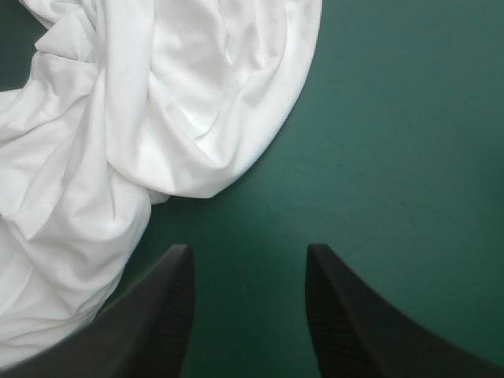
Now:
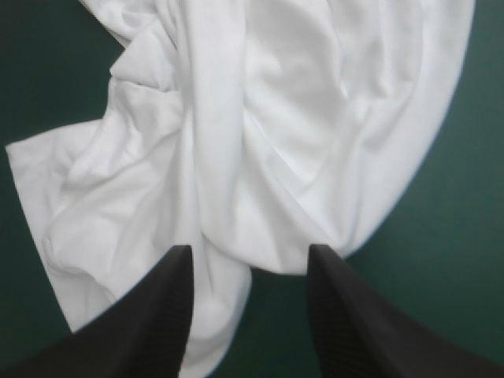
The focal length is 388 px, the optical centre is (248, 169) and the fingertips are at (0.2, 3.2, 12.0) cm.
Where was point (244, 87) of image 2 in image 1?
[151, 57]
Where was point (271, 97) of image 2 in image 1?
[173, 66]
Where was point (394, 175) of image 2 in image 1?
[268, 124]
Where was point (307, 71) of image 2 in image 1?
[201, 45]
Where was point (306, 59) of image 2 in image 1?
[200, 36]
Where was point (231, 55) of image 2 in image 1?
[141, 28]
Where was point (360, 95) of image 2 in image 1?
[242, 67]
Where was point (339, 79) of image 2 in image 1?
[225, 50]
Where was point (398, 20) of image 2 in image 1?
[268, 14]
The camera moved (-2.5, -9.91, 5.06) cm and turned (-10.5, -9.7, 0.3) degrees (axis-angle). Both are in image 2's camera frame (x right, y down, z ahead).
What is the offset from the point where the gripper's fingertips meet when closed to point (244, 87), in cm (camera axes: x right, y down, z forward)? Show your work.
Match in image 1: (151, 57)
Lens distortion: small
Corrected for the turn = (151, 57) rotated by (10.5, 9.7, -0.3) degrees = (213, -20)
Parallax in y = -20 - 87 = -107 px
Pixels from centre = -20 - 169 = -189 px
Depth = (focal length · move down - pixels from centre · move ahead) / parallax = (388 · (-9.91) - (-189) · 5.06) / (-107) = (-3845.08 - (-956.34)) / (-107) = -2888.74 / (-107) = 27.0 cm
Right of the camera = (x - centre x) · depth / focal length = (244 - 248) · 27.0 / 388 = -0.3 cm
Down from the camera = (y - centre y) · depth / focal length = (87 - 169) · 27.0 / 388 = -5.7 cm
Offset = (right, down, depth) - fingertips = (-0.3, -5.7, 27.0) - (0.2, 3.2, 12.0) = (-0.5, -8.9, 15.0) cm
Between the fingers? no
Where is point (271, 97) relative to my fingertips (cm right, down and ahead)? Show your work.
Match in image 1: (173, 66)
Lens distortion: small
Corrected for the turn = (173, 66) rotated by (10.5, 9.7, -0.3) degrees = (236, -12)
Parallax in y = -12 - 97 = -109 px
Pixels from centre = -12 - 169 = -181 px
Depth = (focal length · move down - pixels from centre · move ahead) / parallax = (388 · (-9.91) - (-181) · 5.06) / (-109) = (-3845.08 - (-915.86)) / (-109) = -2929.22 / (-109) = 26.9 cm
Right of the camera = (x - centre x) · depth / focal length = (271 - 248) · 26.9 / 388 = 1.6 cm
Down from the camera = (y - centre y) · depth / focal length = (97 - 169) · 26.9 / 388 = -5.0 cm
Offset = (right, down, depth) - fingertips = (1.6, -5.0, 26.9) - (0.2, 3.2, 12.0) = (1.4, -8.2, 14.9) cm
Between the fingers? no
